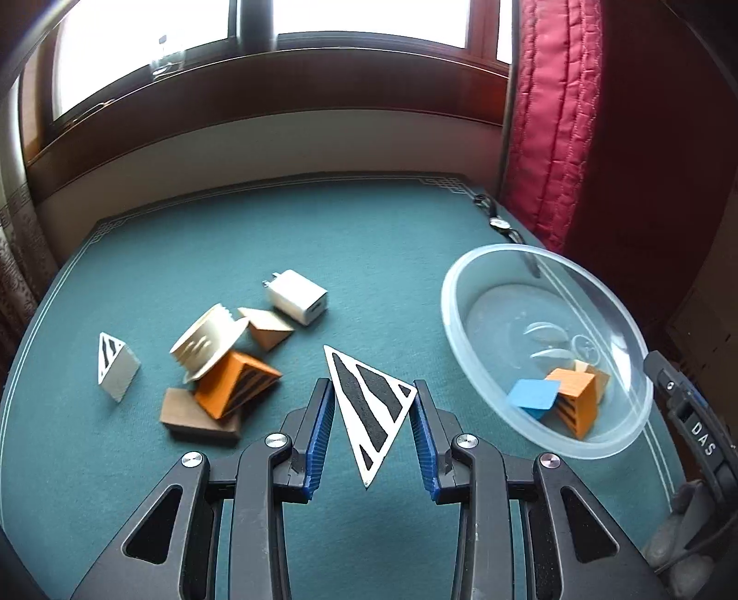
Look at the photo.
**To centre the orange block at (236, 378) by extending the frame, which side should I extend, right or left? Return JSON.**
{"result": "left"}

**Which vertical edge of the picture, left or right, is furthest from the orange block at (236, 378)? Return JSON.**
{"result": "right"}

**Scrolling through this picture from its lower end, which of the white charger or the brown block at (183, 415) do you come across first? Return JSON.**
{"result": "the brown block"}

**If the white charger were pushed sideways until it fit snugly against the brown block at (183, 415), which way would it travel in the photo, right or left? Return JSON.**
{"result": "left"}

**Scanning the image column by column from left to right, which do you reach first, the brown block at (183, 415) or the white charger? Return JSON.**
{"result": "the brown block"}

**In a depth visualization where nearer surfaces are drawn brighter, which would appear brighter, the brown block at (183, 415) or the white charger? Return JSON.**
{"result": "the brown block"}

